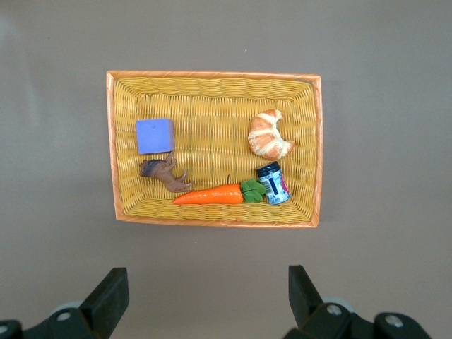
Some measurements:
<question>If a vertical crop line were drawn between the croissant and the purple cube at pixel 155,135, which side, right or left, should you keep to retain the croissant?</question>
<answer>Right</answer>
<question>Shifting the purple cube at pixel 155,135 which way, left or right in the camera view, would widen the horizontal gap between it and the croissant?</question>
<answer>Left</answer>
